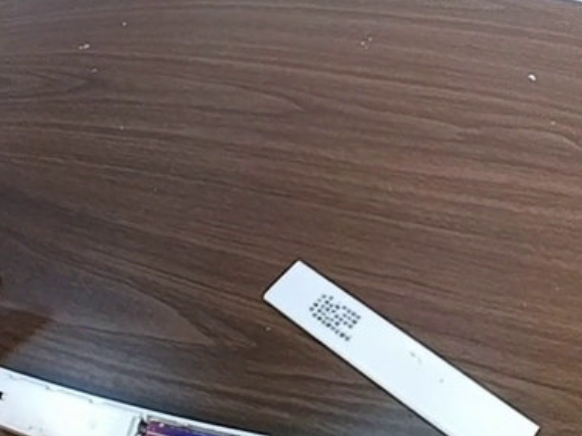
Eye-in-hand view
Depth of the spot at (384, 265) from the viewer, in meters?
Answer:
Estimated at 0.280 m.
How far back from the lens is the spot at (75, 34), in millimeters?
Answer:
About 509 mm.
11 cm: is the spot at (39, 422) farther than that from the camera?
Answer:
Yes.
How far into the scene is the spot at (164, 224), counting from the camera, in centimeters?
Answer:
Close to 31.6 cm.
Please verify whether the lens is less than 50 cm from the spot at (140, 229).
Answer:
Yes.
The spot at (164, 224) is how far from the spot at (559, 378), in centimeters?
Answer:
Around 23.9 cm, point to point.
